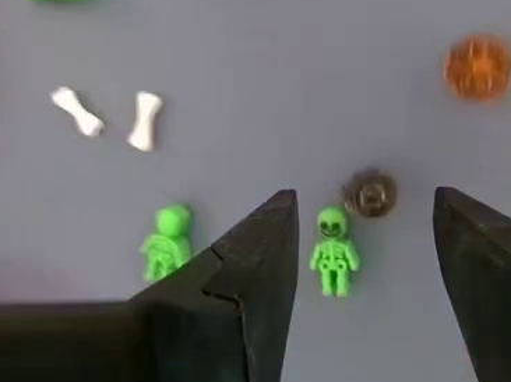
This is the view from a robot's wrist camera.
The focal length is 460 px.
For the white bone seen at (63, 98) to get to the green skeleton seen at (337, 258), it must be dragged across the image to the right.
The way the green skeleton must go, vertically in the frame, to land at the white bone is up.
